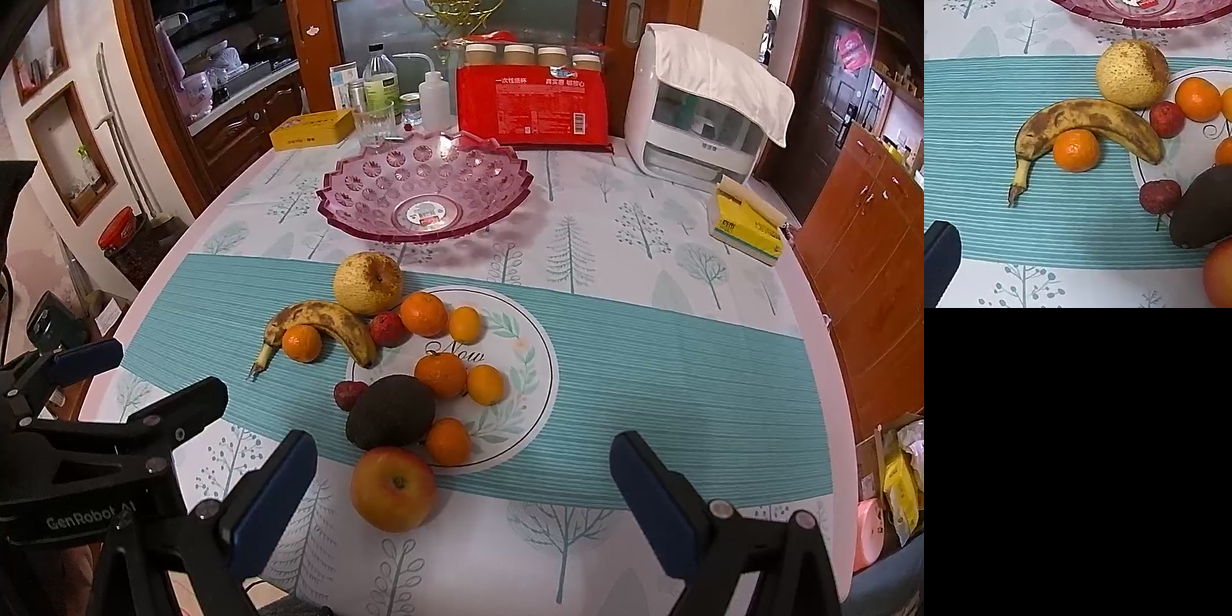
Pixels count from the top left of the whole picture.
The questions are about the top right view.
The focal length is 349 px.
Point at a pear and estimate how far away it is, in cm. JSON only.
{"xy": [1131, 81], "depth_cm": 30.1}
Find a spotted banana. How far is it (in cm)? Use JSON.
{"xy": [1088, 125], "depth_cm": 31.6}
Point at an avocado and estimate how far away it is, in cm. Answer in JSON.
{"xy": [1216, 204], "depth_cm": 24.9}
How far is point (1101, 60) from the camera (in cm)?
31.7
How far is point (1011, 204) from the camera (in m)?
0.299
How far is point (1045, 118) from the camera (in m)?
0.314
